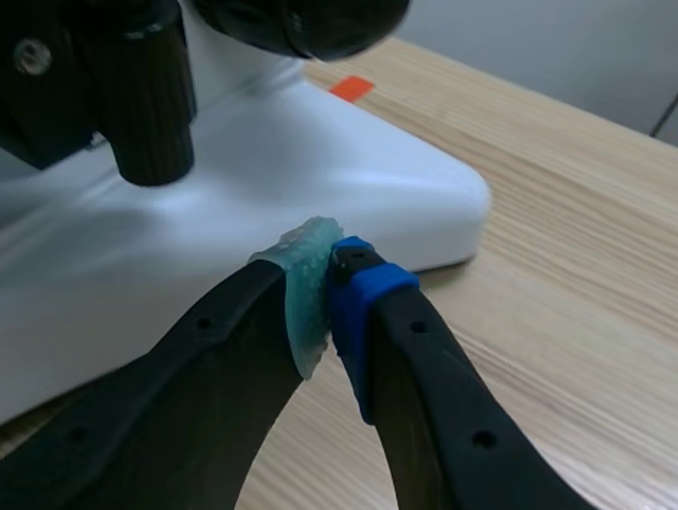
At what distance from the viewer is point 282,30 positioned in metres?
0.17

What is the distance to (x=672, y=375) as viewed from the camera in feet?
0.72

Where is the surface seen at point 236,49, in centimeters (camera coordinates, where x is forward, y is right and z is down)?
(21.2, -3.8, -7.7)

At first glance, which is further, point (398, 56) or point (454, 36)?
point (454, 36)

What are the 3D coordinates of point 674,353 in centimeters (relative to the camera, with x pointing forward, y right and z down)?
(22.7, 14.2, 4.2)

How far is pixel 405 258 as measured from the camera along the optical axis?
9.24 inches

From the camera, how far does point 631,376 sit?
0.22 metres

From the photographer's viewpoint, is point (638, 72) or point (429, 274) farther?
point (638, 72)

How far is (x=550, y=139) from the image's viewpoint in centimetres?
33.0

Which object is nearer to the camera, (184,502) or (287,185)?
(184,502)

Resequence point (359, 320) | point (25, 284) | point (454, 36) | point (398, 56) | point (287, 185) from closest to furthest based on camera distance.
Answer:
point (359, 320) < point (25, 284) < point (287, 185) < point (398, 56) < point (454, 36)

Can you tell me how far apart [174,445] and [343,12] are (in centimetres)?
13.2

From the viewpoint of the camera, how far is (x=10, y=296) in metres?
0.17

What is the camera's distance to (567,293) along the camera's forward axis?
24.9 cm

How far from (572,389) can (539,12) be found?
1.07 meters

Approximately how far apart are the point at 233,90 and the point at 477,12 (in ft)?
3.47

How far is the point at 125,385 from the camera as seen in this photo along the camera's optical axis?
77 millimetres

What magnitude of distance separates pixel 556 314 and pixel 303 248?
0.528 ft

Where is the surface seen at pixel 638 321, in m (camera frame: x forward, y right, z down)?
(0.238, 0.132, 0.030)

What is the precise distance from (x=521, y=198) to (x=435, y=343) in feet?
0.75

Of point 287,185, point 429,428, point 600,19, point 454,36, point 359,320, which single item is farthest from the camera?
point 454,36

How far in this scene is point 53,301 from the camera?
0.569 ft

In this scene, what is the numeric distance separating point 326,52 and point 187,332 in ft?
0.39
